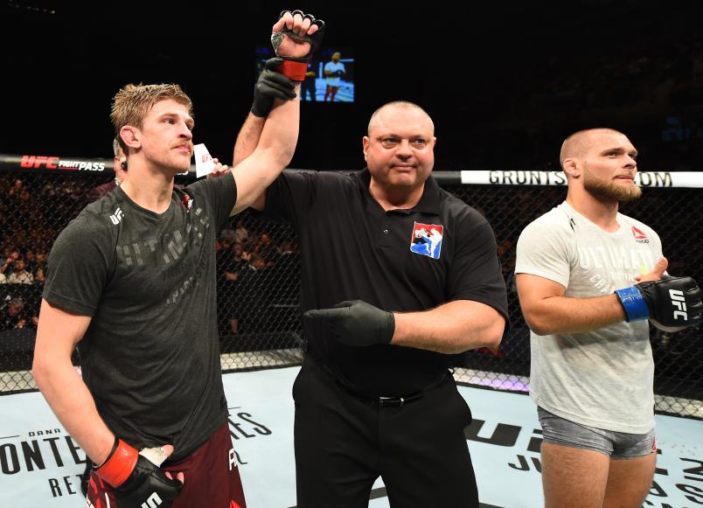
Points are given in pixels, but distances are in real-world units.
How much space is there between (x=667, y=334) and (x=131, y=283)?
4526 mm

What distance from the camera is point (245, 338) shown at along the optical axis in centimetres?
526

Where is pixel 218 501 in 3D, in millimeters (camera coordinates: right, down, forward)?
(-370, 686, 1518)

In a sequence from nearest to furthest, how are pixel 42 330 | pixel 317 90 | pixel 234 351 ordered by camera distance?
1. pixel 42 330
2. pixel 234 351
3. pixel 317 90

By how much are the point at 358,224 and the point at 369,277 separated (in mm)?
174

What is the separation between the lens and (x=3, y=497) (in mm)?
2316

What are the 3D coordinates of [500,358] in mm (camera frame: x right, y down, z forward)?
(1219, 851, 4477)

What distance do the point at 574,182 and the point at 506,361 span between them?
9.64 feet

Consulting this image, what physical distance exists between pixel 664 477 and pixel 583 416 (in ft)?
4.20

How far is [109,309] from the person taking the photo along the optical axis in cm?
134

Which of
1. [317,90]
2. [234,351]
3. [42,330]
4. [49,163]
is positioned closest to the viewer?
[42,330]

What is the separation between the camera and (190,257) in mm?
1483

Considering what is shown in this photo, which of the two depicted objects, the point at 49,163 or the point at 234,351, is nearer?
the point at 49,163

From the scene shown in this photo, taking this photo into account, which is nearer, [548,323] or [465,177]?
[548,323]

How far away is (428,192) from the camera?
1.72 m

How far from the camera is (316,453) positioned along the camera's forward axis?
1614 millimetres

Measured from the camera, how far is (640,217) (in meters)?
6.10

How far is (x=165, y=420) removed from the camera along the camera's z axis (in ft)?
4.61

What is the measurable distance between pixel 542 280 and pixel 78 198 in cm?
635

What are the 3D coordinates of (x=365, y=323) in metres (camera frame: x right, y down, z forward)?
(0.03, 0.17, 1.37)

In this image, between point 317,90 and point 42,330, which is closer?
point 42,330

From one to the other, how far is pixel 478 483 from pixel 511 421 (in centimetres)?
79

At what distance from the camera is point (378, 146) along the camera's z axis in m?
1.60
